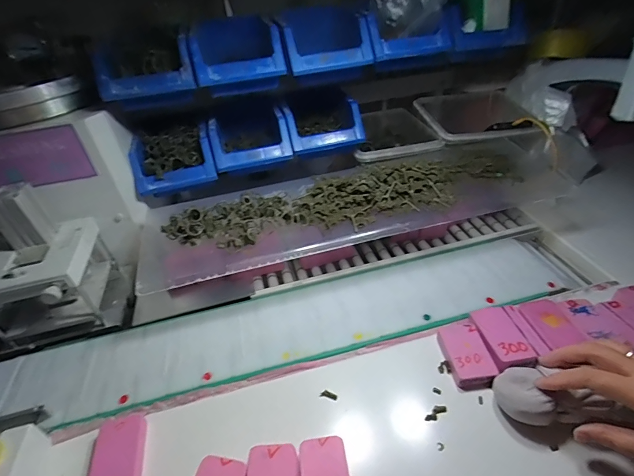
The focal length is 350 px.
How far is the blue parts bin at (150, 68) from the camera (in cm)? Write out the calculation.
Edges: (95, 78), (189, 58)
Physical span ≈ 13.5 cm
Apparent span = √((189 - 95)² + (78 - 58)²) = 96 px
Depth = focal length × physical span / apparent span = 350 × 13.5 / 96 = 49.2 cm
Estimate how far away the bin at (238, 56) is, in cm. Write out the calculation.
Edges: (190, 54), (283, 54)
Physical span ≈ 14.2 cm
Apparent span = 283 - 190 = 93 px
Depth = focal length × physical span / apparent span = 350 × 14.2 / 93 = 53.4 cm
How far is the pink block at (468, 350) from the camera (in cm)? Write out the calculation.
Edges: (453, 323), (481, 388)
Physical span ≈ 8.4 cm
Apparent span = √((481 - 453)² + (388 - 323)²) = 71 px
Depth = focal length × physical span / apparent span = 350 × 8.4 / 71 = 41.4 cm
